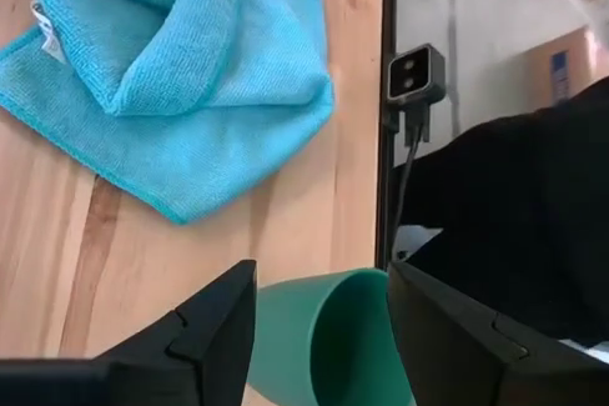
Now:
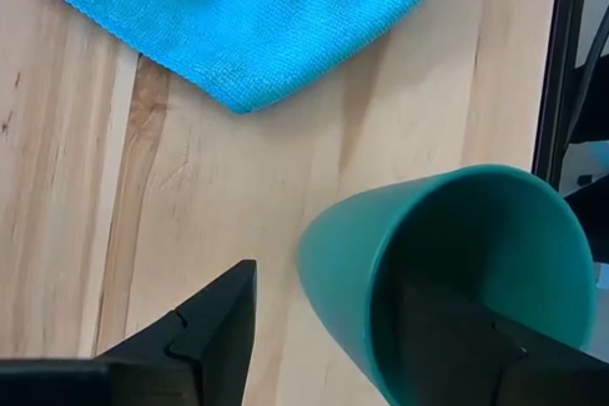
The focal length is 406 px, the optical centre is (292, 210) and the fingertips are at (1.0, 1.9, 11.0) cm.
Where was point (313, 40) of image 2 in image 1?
[235, 172]
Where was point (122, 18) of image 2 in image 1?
[87, 149]
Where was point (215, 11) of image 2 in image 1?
[160, 148]
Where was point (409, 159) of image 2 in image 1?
[296, 259]
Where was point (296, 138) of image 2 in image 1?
[218, 243]
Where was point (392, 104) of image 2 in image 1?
[282, 218]
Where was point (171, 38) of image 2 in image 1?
[125, 165]
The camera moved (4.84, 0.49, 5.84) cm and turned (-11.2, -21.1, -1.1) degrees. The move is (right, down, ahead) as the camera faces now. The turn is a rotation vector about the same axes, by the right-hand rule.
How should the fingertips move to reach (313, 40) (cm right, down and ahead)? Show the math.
Match in image 1: (235, 172)
Lens distortion: small
Corrected for the turn = (235, 172) rotated by (11.2, 21.1, 1.1) degrees = (389, 87)
Disparity in x = 389 − 313 = 76 px
Pixels from centre = 389 − 292 = 97 px
Depth = (focal length × move right − pixels from centre × move ahead) / disparity = (406 × 4.84 − 97 × 5.84) / 76 = (1965.04 − 566.48) / 76 = 1398.56 / 76 = 18.4 cm
Right of the camera = (x − centre x) × depth / focal length = (313 − 292) × 18.4 / 406 = 1.0 cm
Down from the camera = (y − centre y) × depth / focal length = (40 − 210) × 18.4 / 406 = -7.7 cm
From the fingertips = (right, down, depth) − fingertips = (1.0, -7.7, 18.4) − (1.0, 1.9, 11.0) = (0.0, -9.6, 7.4) cm
Between the fingers? no
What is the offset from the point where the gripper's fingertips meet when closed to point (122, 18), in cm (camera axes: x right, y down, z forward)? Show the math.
Match in image 1: (87, 149)
Lens distortion: small
Corrected for the turn = (87, 149) rotated by (11.2, 21.1, 1.1) degrees = (248, 72)
Disparity in x = 248 − 122 = 126 px
Pixels from centre = 248 − 292 = -44 px
Depth = (focal length × move right − pixels from centre × move ahead) / disparity = (406 × 4.84 − (-44) × 5.84) / 126 = (1965.04 − (-256.96)) / 126 = 2222 / 126 = 17.6 cm
Right of the camera ≈ -7.5 cm
Down from the camera ≈ -8.5 cm
From the fingertips = (right, down, depth) − fingertips = (-7.5, -8.5, 17.6) − (1.0, 1.9, 11.0) = (-8.5, -10.4, 6.6) cm
Between the fingers? no
